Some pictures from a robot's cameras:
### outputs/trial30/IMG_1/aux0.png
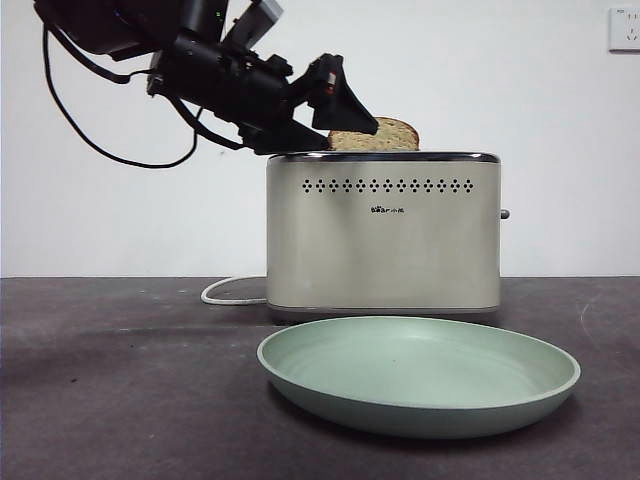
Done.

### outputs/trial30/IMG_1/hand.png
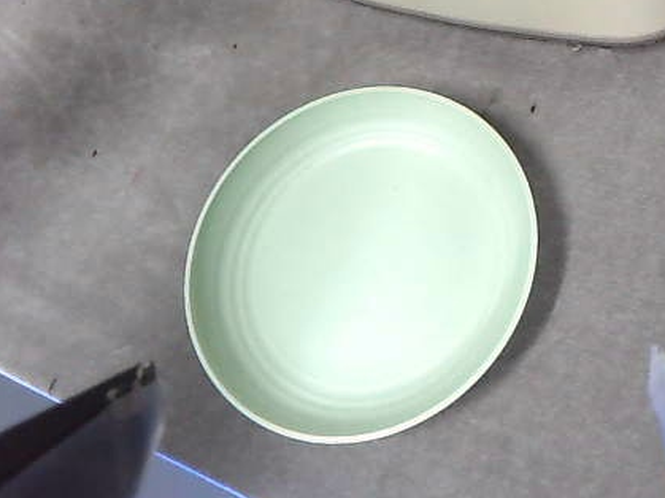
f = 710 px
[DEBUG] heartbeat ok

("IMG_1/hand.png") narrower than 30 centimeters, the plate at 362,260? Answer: yep
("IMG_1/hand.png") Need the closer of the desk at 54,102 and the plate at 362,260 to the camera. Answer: the plate
